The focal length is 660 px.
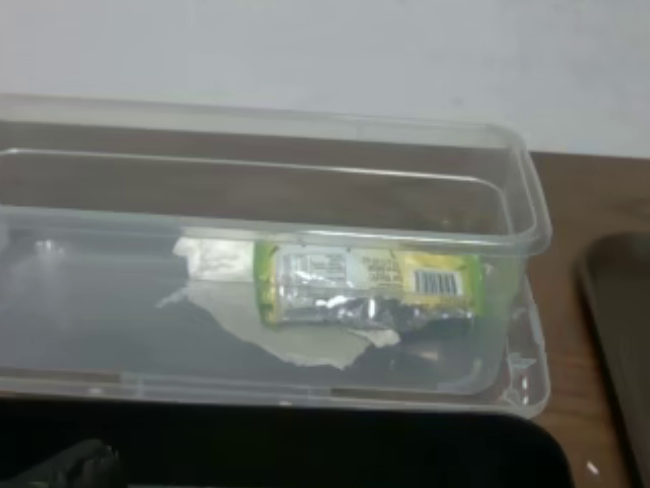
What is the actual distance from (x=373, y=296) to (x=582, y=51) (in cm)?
37.4

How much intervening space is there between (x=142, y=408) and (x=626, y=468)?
21.4cm

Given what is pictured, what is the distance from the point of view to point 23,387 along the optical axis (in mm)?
344

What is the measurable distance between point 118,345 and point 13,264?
61 millimetres

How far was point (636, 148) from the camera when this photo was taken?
1.911ft

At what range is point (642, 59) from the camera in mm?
542

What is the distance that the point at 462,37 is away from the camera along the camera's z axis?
558mm

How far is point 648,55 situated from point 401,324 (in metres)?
0.392

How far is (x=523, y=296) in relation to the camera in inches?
15.50

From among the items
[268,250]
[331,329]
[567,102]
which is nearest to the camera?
[268,250]

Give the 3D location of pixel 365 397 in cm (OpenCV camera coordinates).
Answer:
(2.1, 7.6, 32.3)

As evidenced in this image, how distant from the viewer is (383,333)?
31.4 cm

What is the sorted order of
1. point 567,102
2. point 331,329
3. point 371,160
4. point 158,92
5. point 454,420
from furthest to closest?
point 158,92 > point 567,102 > point 371,160 > point 331,329 > point 454,420

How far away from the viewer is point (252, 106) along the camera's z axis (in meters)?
0.619

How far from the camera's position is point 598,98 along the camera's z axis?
0.565m

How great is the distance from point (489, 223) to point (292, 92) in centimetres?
28.1

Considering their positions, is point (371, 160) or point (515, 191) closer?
point (515, 191)

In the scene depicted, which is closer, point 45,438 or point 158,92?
point 45,438

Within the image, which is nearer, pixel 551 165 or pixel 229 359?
pixel 229 359

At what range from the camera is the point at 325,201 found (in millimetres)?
409

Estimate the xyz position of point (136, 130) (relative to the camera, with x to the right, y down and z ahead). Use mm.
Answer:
(-110, -67, 407)

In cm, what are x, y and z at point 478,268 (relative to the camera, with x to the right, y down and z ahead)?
(6.7, 1.1, 28.0)

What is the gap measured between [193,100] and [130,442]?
40.6cm
